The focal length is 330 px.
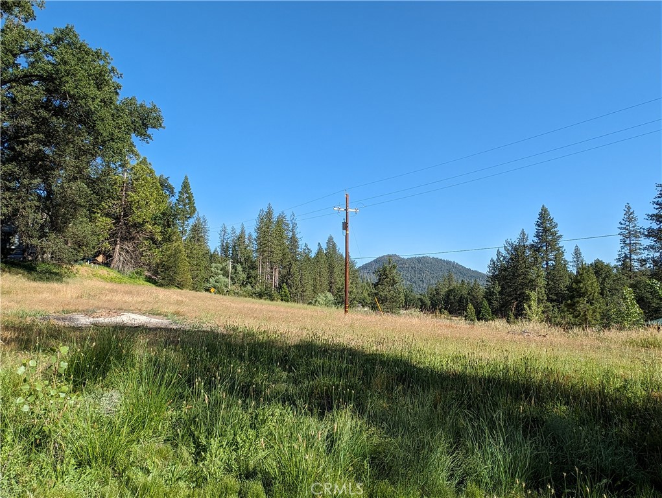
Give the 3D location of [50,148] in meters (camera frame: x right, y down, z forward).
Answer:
(-17.31, -6.23, 20.27)

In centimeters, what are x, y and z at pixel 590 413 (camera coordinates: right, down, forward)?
(315, 200, 399)

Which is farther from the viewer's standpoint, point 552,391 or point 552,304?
point 552,304

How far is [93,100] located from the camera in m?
20.1

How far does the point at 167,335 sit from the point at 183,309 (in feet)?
31.5

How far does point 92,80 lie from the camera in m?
20.3

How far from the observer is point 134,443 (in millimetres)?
2816

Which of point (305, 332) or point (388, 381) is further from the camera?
point (305, 332)

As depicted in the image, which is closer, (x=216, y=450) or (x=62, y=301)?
(x=216, y=450)

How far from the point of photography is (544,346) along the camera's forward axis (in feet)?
29.3

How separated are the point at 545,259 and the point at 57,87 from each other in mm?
73474

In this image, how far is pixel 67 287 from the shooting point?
2041cm

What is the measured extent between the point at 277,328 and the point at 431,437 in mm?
7797

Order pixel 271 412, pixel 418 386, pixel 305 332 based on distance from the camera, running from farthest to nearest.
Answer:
pixel 305 332 > pixel 418 386 > pixel 271 412

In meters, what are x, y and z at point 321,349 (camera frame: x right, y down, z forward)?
(-0.20, 2.15, 7.05)

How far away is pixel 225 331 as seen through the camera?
961 centimetres

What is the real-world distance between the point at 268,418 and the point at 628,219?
89230mm

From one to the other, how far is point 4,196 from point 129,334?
19594 millimetres

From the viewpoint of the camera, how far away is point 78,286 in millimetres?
22859

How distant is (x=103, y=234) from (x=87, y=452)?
4862 cm

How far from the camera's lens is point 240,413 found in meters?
3.30

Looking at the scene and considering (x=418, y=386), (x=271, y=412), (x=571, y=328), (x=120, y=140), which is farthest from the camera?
(x=120, y=140)

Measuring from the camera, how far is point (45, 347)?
17.4 ft
